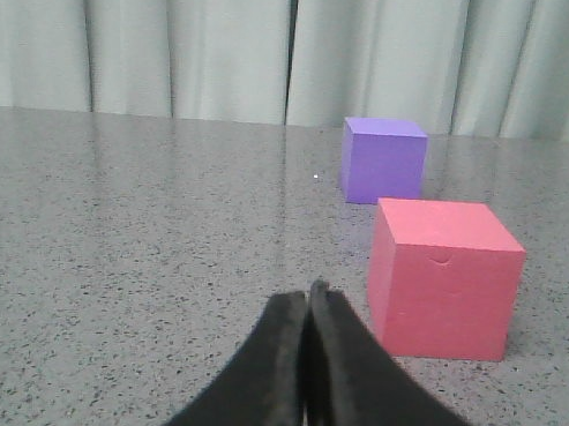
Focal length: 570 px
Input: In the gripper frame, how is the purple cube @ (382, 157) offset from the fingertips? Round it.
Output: Shift 7 centimeters right, 6 centimeters down and 34 centimeters forward.
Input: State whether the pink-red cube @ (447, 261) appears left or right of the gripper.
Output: For the pink-red cube @ (447, 261), it's right.
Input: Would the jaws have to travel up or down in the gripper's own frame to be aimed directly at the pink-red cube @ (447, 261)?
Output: It's down in the gripper's frame.
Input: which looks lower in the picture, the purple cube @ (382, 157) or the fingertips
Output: The fingertips are lower in the picture.
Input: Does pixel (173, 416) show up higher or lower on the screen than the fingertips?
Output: In the image, pixel (173, 416) appears lower than the fingertips.
